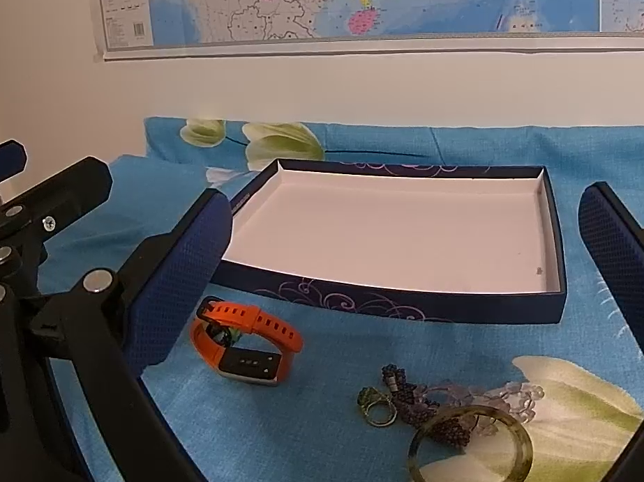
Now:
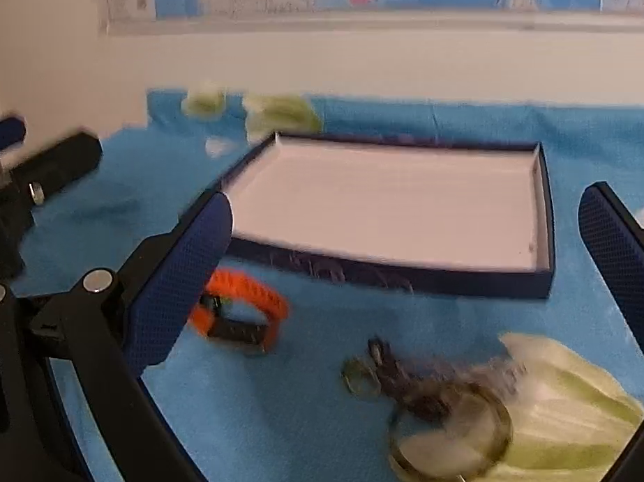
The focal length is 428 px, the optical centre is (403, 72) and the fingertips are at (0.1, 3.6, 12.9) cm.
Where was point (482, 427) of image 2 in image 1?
[502, 450]
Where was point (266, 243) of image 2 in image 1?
[273, 271]
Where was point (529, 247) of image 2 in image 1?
[538, 270]
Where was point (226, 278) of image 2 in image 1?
[234, 310]
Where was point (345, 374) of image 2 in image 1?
[361, 403]
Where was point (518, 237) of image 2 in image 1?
[527, 261]
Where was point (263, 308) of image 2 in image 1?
[274, 340]
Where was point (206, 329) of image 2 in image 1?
[216, 361]
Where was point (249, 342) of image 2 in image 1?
[262, 375]
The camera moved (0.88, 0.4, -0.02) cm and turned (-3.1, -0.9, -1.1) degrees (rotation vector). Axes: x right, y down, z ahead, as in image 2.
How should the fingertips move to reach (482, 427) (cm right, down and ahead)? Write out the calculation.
Match in image 1: (502, 450)
Lens distortion: too large to triangulate
Depth ≈ 16.1 cm
Right of the camera ≈ 4.1 cm
Down from the camera ≈ 18.3 cm
From the fingertips = (right, down, depth) − fingertips = (4.1, 18.3, 16.1) − (0.1, 3.6, 12.9) = (4.0, 14.7, 3.2) cm
Between the fingers? no
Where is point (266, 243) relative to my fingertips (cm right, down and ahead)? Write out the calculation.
Match in image 1: (273, 271)
Lens distortion: too large to triangulate
Depth ≈ 28.3 cm
Right of the camera ≈ -10.0 cm
Down from the camera ≈ 12.5 cm
From the fingertips = (right, down, depth) − fingertips = (-10.0, 12.5, 28.3) − (0.1, 3.6, 12.9) = (-10.1, 8.9, 15.4) cm
Between the fingers? no
